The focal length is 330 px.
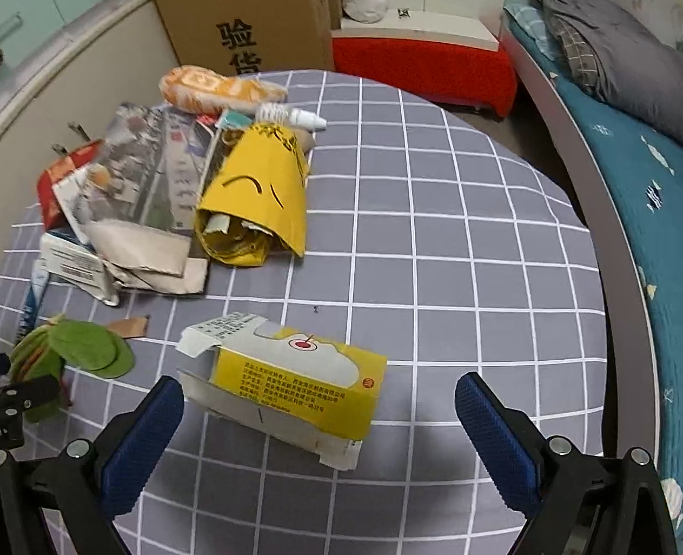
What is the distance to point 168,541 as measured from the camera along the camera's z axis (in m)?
0.131

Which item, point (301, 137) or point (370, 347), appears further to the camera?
point (301, 137)

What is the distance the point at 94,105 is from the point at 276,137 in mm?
699

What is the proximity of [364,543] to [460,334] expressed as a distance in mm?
129

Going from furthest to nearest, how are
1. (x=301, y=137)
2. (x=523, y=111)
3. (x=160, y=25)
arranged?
(x=523, y=111) → (x=160, y=25) → (x=301, y=137)

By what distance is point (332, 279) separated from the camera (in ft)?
0.666

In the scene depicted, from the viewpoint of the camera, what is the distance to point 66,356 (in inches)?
6.52

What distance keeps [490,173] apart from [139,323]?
28.1 cm

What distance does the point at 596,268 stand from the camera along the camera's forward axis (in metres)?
0.195

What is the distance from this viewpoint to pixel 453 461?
15.1cm

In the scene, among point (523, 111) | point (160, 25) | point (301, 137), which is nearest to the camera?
point (301, 137)

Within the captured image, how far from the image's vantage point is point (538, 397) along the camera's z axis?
0.161 meters

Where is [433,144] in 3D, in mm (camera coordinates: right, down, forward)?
(77, -110, 253)

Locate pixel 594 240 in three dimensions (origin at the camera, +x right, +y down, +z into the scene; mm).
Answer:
(674, -100, 693)

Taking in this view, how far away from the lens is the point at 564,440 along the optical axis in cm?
6.7

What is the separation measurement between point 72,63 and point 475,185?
0.814 m

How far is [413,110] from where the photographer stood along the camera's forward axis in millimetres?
275

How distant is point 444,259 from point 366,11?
132.3 centimetres

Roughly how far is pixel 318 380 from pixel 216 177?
128 millimetres

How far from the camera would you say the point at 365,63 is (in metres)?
1.132

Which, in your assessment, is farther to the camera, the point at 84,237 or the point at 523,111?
the point at 523,111

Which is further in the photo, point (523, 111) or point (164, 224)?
point (523, 111)

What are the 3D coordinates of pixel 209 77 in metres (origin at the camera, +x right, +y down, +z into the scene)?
(-0.123, -0.194, 0.261)
